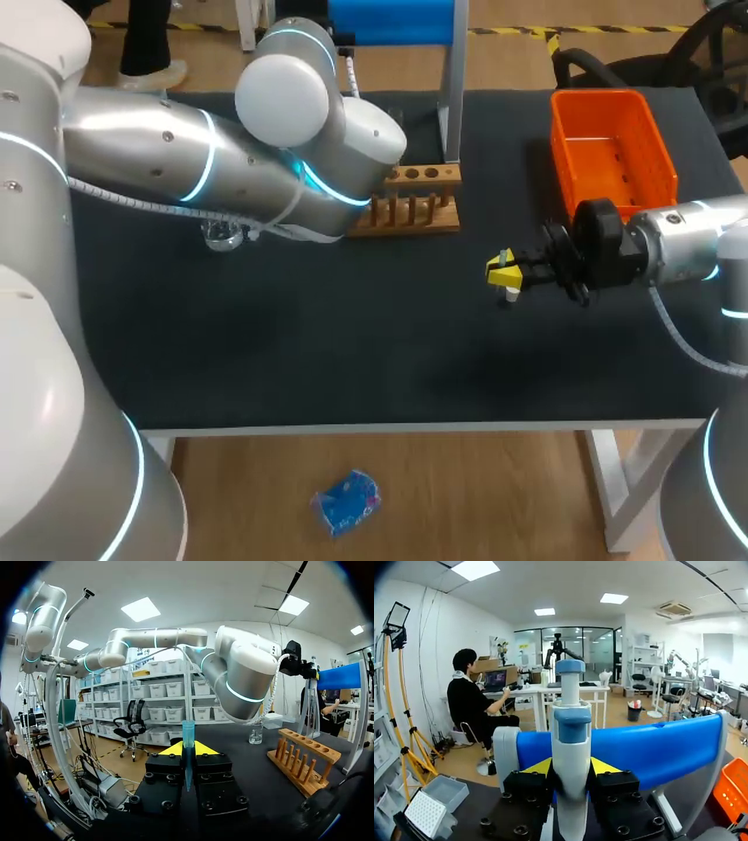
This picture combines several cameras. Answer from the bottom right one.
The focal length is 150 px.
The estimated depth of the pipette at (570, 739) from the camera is 86 mm.
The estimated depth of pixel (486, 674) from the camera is 1871 mm.
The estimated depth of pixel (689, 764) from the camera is 109 mm.
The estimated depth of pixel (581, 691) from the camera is 1563 mm.
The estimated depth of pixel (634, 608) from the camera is 3176 mm.
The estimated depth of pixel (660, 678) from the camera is 2295 mm.
